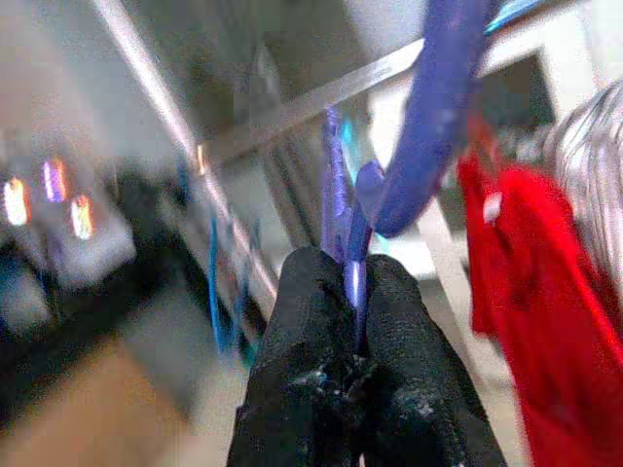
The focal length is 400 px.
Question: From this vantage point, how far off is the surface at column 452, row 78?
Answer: about 0.05 metres

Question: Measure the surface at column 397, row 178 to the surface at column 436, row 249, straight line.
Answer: about 0.84 metres

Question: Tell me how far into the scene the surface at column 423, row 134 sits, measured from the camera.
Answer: about 0.05 metres

